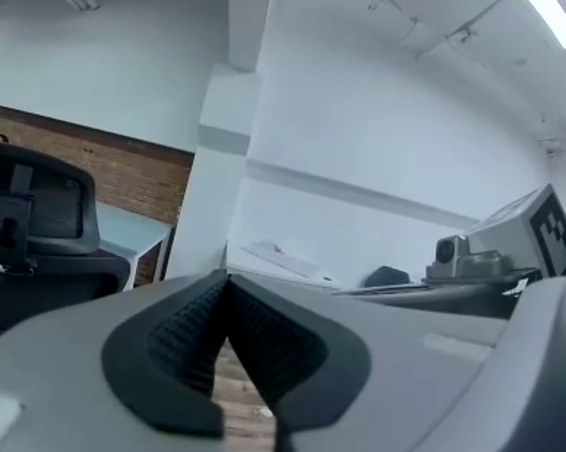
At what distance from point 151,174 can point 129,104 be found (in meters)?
0.70

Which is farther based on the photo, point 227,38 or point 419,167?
point 419,167

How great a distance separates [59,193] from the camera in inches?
11.54

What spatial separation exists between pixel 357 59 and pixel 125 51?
2.37 meters

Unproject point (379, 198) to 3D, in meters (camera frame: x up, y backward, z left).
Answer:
(0.243, -2.199, -0.960)

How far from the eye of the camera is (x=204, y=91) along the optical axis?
1584 millimetres

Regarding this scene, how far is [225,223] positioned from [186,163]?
66.0 centimetres

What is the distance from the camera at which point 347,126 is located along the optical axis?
1942 mm

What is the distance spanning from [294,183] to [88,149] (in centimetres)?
205.9

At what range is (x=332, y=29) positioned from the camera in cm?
171.6

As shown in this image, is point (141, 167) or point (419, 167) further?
point (419, 167)

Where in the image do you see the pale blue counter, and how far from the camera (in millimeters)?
(127, 230), 1304 millimeters

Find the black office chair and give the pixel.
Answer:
(8, 233)

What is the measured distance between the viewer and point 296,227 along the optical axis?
2.08 metres

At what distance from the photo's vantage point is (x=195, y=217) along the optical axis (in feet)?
5.56

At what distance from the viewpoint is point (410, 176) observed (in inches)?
86.39

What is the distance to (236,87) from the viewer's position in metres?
1.43

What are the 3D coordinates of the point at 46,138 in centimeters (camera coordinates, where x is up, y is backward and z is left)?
(78.4, -136.7, 248.6)
